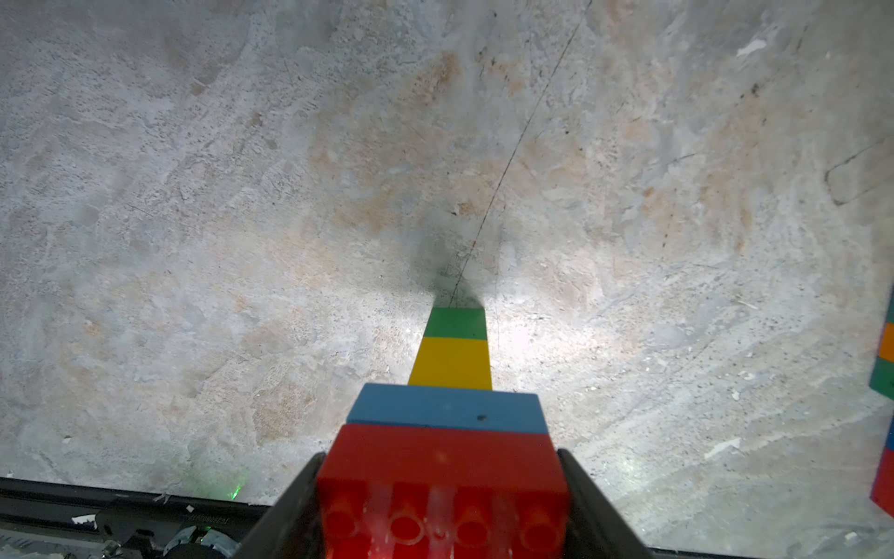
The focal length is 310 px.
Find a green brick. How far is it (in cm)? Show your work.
Position in the image: (451, 323)
Endpoints: (427, 321), (486, 324)
Apparent size = √((486 − 427)² + (324 − 321)²) = 59 px
Physical size ≈ 3.1 cm
Distance from the camera = focal length × physical size ÷ apparent size = 310 × 3.1 ÷ 59 = 16.3 cm
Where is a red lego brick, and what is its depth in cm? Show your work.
Position in the image: (423, 492)
Endpoints: (319, 491), (567, 491)
Apparent size = 567 − 319 = 248 px
Physical size ≈ 6.1 cm
Distance from the camera = focal length × physical size ÷ apparent size = 310 × 6.1 ÷ 248 = 7.6 cm
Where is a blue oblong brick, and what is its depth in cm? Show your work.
Position in the image: (389, 404)
Endpoints: (354, 403), (542, 413)
Apparent size = √((542 − 354)² + (413 − 403)²) = 188 px
Physical size ≈ 6.2 cm
Distance from the camera = focal length × physical size ÷ apparent size = 310 × 6.2 ÷ 188 = 10.2 cm
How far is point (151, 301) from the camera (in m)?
0.206
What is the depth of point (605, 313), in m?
0.178
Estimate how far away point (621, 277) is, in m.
0.172
